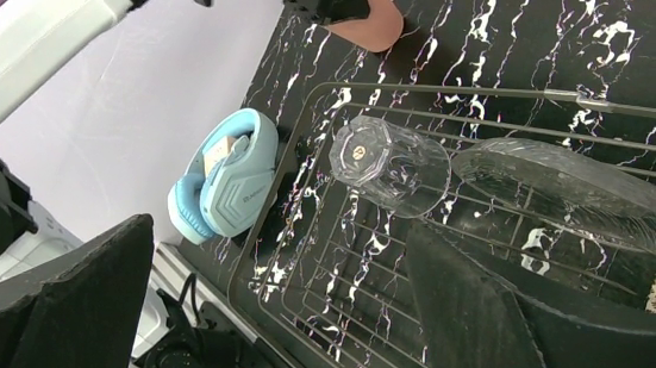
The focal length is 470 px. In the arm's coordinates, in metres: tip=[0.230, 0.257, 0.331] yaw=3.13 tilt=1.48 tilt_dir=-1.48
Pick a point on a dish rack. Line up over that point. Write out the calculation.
Dish rack: at (318, 281)
Going straight down, the gripper lands at: (599, 352)
Offset right in the image: about -0.261 m
Offset up in the image: about 0.116 m
Image right, in the arm's axes = (cos(yaw), sin(yaw)) = (cos(3.13), sin(3.13)) = (-1.000, 0.012)
Image up, in the arm's axes = (-sin(yaw), cos(yaw)) = (-0.012, -1.000)
Move = offset right * image right + offset up * image up = -0.261 * (-1.000, 0.012) + 0.116 * (-0.012, -1.000) = (0.260, -0.119) m
Target = tip + move = (0.230, 0.257) + (0.260, -0.119) = (0.490, 0.138) m
Distance to move = sqrt(0.260^2 + (-0.119)^2) = 0.286 m
Lined up to begin with (within 0.02 m)? 0.286 >= 0.02, so no
